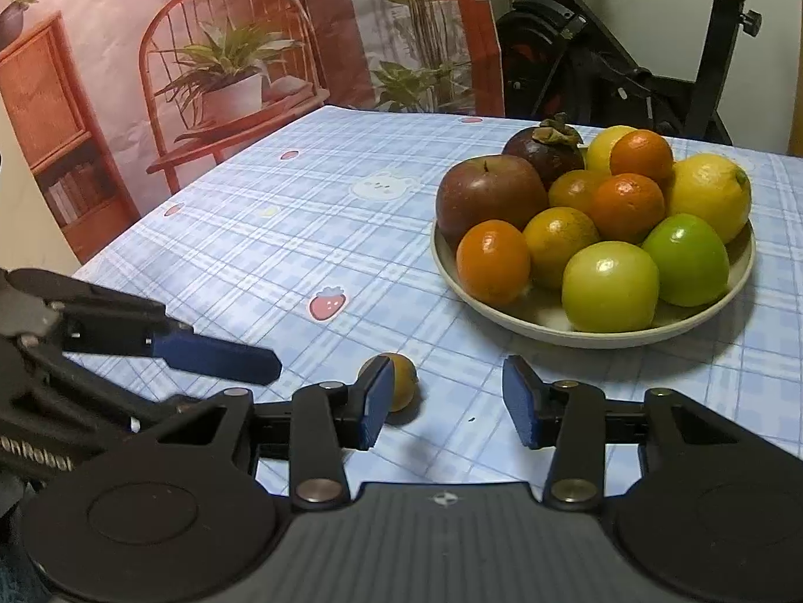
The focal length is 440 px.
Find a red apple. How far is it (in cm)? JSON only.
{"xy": [492, 187], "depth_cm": 22.3}
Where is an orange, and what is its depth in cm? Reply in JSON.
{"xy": [492, 256], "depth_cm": 19.7}
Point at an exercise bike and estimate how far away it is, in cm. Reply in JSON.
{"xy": [563, 61], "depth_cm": 102.1}
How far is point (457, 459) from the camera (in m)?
0.164
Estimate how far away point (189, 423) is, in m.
0.072
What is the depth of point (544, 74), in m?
1.091
